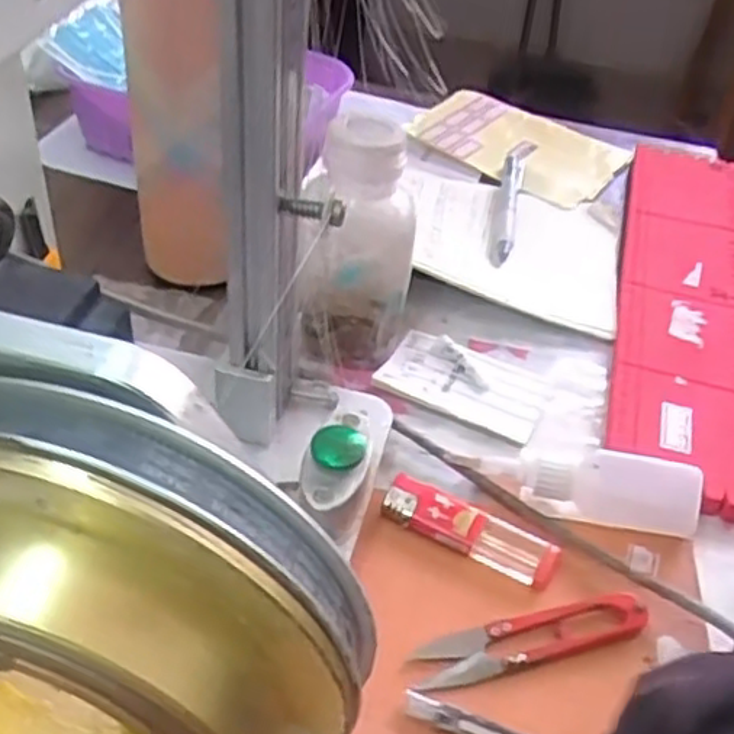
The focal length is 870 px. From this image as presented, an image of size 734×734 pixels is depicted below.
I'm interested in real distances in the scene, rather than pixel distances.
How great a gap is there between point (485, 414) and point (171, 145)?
0.696 feet

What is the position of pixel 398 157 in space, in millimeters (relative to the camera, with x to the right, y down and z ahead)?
(15, -100, 421)

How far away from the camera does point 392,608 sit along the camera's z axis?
366mm

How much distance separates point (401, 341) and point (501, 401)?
2.64 inches

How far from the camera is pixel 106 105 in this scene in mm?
557

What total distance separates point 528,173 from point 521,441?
25.5 cm

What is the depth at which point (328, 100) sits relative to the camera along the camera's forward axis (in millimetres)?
582

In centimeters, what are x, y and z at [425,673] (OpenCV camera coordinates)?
(2.4, 12.4, 34.9)

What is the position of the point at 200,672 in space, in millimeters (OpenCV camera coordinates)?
(-32, 59, 165)

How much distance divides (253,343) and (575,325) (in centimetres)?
22.0

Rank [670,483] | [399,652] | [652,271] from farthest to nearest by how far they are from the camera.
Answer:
[652,271]
[670,483]
[399,652]

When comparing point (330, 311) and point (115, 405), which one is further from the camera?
point (330, 311)

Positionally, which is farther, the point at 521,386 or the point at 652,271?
the point at 652,271

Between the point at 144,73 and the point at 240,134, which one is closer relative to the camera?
the point at 240,134

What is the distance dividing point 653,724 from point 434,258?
33.6cm

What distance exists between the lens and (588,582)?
1.255ft

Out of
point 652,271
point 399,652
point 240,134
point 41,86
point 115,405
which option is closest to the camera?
point 115,405

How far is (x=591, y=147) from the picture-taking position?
2.194 ft

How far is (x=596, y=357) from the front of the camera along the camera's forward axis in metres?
0.500

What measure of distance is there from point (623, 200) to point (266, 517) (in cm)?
51.7

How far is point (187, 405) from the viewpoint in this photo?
0.169 metres

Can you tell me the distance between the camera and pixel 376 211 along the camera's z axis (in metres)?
0.427

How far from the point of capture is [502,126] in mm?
667
